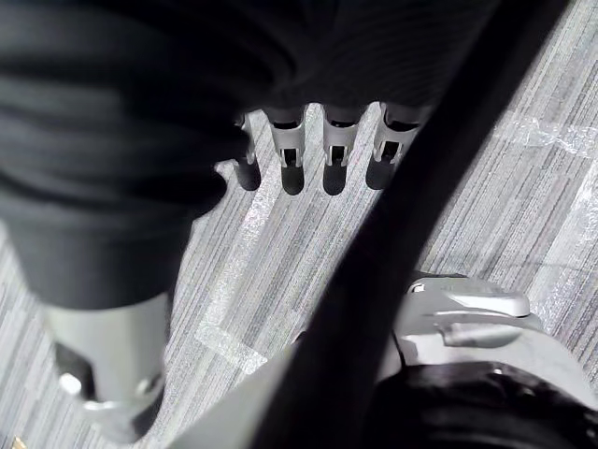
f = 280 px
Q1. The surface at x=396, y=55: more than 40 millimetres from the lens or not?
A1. yes

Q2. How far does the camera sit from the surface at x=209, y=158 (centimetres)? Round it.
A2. It's 6 centimetres away.

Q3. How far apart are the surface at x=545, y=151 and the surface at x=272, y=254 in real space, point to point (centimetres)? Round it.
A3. 59 centimetres or so.

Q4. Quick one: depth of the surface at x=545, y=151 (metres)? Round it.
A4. 0.54 metres from the camera.

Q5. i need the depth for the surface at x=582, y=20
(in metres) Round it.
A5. I'd estimate 0.53 metres.

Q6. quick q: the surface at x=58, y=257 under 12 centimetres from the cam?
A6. yes

